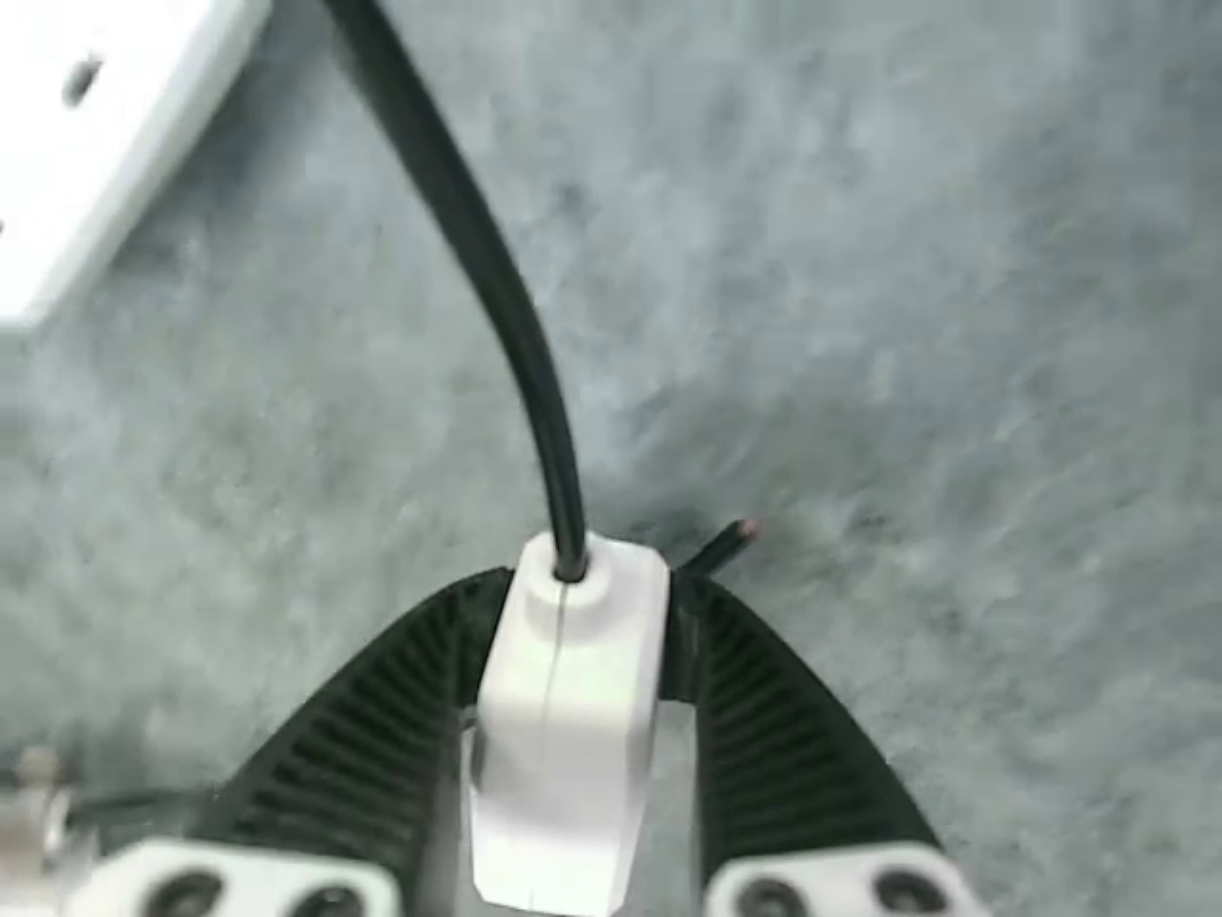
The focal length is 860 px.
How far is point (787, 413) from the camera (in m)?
0.132
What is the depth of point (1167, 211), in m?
0.119
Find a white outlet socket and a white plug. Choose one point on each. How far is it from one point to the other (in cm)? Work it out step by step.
White outlet socket: pixel (111, 85), depth ≈ 10.4 cm
White plug: pixel (566, 707), depth ≈ 10.3 cm
Gap in the image plane ≈ 9.3 cm
Depth gap = 10.4 - 10.3 = 0.1 cm
Total distance = √(gap in the image plane² + depth gap²) = √(9.3² + 0.1²) = 9.3 cm
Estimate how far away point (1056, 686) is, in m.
0.150
